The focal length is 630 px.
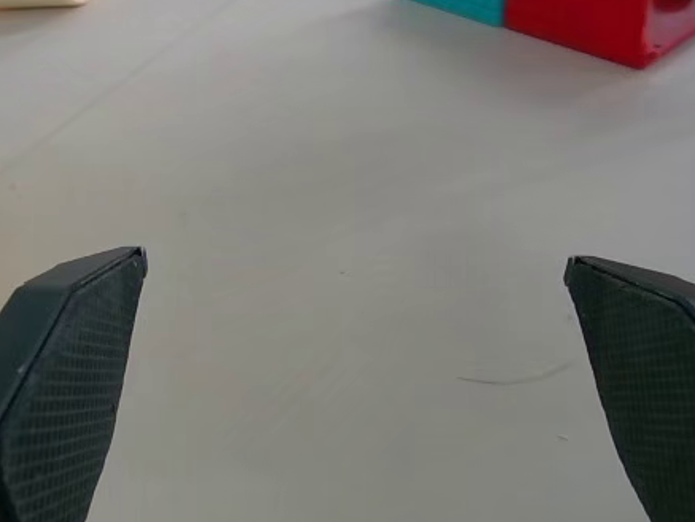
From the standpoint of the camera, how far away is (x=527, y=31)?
1.037ft

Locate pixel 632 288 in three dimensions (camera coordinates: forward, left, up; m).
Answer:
(0.084, -0.037, -0.004)

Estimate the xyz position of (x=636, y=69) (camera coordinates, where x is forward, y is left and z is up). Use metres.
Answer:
(0.282, -0.129, 0.086)

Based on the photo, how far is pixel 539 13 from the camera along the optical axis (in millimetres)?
305

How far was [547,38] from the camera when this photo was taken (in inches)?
12.18

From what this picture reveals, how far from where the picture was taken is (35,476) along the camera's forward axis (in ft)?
0.203

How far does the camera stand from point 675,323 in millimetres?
75

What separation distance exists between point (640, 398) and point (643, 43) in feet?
0.784

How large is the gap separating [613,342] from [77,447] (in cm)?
7.1

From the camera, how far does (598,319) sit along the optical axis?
9.4cm

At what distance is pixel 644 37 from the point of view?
0.272 m

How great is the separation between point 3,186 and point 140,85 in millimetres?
100

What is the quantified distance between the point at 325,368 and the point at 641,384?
0.388ft

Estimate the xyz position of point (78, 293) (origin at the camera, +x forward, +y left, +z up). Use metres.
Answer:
(0.074, 0.032, -0.004)

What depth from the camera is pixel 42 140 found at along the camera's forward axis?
33.4cm

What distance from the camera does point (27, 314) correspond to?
69 millimetres

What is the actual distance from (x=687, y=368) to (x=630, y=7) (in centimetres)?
24.5

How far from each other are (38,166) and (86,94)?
0.070 meters
